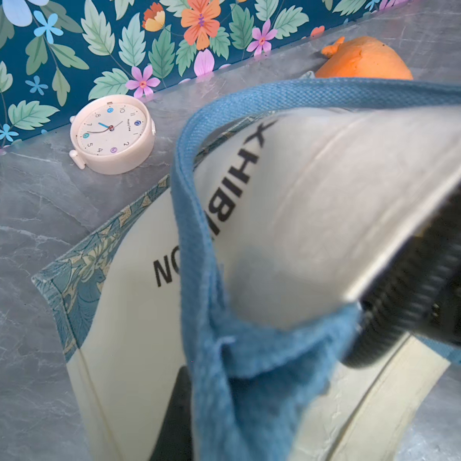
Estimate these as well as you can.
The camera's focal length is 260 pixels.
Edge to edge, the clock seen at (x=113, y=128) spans 13 cm.
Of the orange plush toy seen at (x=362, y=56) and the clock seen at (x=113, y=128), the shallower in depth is the orange plush toy.
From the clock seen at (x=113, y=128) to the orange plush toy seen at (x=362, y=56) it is 36 cm.
